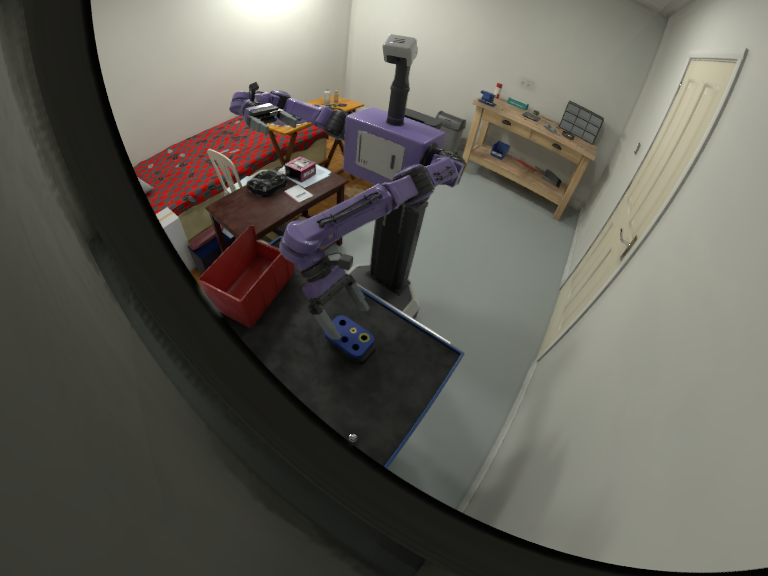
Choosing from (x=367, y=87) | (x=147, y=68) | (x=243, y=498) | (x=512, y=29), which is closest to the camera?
(x=243, y=498)

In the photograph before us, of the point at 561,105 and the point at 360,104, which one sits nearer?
the point at 360,104

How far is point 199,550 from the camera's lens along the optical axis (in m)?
0.231

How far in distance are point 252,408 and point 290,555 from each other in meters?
0.691

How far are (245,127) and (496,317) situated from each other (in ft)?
9.288

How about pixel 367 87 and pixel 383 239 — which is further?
pixel 367 87

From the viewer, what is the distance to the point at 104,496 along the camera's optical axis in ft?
0.541

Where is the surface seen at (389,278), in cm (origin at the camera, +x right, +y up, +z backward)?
(3.1, 5.3, -180.3)

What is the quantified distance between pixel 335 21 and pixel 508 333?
162.25 inches

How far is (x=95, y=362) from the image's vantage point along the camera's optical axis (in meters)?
0.437

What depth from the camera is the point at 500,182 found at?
10.984 ft

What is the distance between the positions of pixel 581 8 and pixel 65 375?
3.953m

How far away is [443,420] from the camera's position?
1.640 metres

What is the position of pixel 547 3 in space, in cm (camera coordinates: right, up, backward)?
(160.8, 279.9, -200.4)

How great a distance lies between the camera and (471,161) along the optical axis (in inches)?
140.94

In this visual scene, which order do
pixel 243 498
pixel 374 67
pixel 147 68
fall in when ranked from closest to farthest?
pixel 243 498
pixel 147 68
pixel 374 67

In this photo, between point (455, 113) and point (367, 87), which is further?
point (367, 87)

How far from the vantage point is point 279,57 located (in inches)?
113.65

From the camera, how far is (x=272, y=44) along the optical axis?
106.06 inches

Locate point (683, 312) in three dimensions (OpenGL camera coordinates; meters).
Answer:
(0.755, -0.062, -0.565)

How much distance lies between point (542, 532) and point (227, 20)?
4021mm

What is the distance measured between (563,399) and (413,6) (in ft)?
13.478

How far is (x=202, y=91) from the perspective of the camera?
2415 mm
